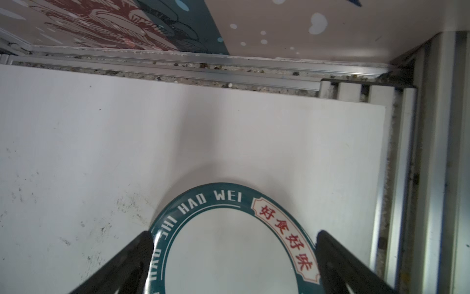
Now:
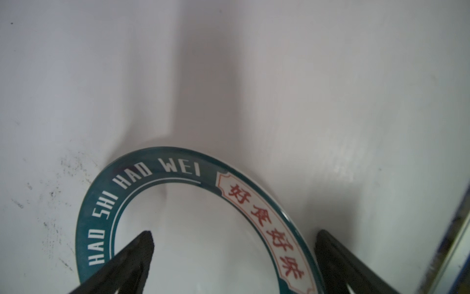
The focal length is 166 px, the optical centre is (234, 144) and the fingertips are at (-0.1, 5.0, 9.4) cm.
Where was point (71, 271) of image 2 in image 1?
out of view
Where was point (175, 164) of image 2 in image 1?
[225, 194]
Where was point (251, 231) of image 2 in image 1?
[275, 239]
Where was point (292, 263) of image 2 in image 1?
[304, 258]
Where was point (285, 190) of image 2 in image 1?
[296, 206]
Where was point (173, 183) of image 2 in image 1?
[220, 208]
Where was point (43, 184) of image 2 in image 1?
[96, 221]
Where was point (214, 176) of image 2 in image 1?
[251, 201]
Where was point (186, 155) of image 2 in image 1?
[234, 187]
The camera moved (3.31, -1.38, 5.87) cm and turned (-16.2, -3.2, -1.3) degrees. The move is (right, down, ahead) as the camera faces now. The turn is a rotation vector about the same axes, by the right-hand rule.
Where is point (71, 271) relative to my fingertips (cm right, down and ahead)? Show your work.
In image 1: out of view, so can't triangulate
Depth: about 16.5 cm
Right of the camera: about -16.4 cm
Down from the camera: about 11.8 cm
From the fingertips = (right, down, depth) - fingertips = (-16.4, 11.8, 16.5) - (-0.1, 5.0, 9.4) = (-16.3, 6.8, 7.1) cm
Would closing now pinch that exact spot? no
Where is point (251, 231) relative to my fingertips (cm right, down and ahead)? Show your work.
In image 1: (275, 239)
Lens distortion: small
Without the rotation = (275, 239) rotated by (16.2, 3.2, 1.3) degrees = (279, 186)
Shift in y = 186 - 231 = -45 px
Pixels from centre = 186 - 144 = 42 px
Depth = (focal length * move down - pixels from centre * move ahead) / shift = (166 * (-1.38) - 42 * 5.87) / (-45) = (-229.08 - 246.54) / (-45) = -475.62 / (-45) = 10.6 cm
Right of the camera: about 1.1 cm
Down from the camera: about 5.2 cm
From the fingertips = (right, down, depth) - fingertips = (1.1, 5.2, 10.6) - (-0.1, 5.0, 9.4) = (1.2, 0.2, 1.2) cm
Would closing now pinch that exact spot? maybe
